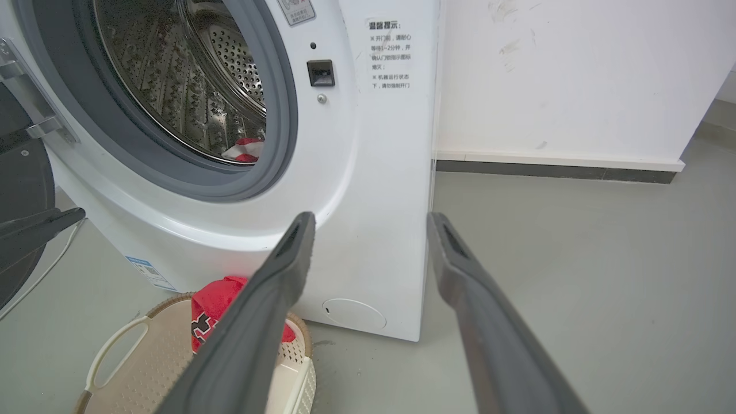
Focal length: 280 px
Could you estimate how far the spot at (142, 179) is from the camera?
About 418 mm
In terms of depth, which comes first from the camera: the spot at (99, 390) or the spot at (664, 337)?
The spot at (99, 390)
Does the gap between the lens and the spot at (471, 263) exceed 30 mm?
Yep
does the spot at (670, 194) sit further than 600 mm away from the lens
Yep
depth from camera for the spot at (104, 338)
About 592 mm
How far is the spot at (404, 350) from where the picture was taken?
About 518 mm
